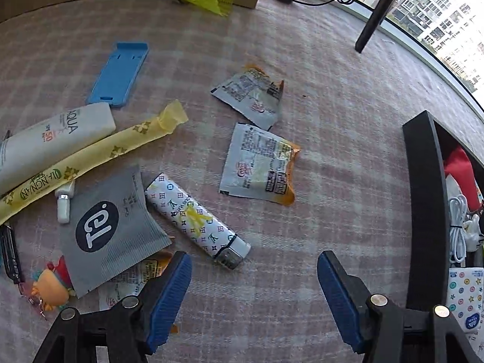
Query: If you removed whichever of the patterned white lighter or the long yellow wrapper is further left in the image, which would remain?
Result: the patterned white lighter
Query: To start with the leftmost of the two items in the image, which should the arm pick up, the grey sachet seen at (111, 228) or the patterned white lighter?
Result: the grey sachet
